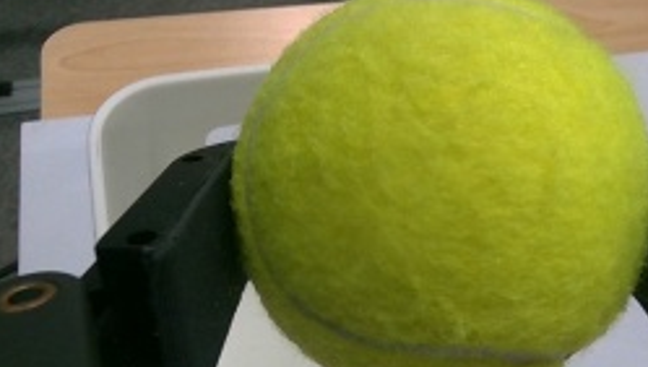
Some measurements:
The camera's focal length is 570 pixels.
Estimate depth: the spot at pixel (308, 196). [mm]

~80 mm

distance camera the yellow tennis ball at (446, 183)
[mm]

~73 mm

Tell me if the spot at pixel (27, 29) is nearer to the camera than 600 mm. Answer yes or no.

No

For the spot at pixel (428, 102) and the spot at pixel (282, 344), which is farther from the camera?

The spot at pixel (282, 344)

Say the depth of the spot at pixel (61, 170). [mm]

~275 mm

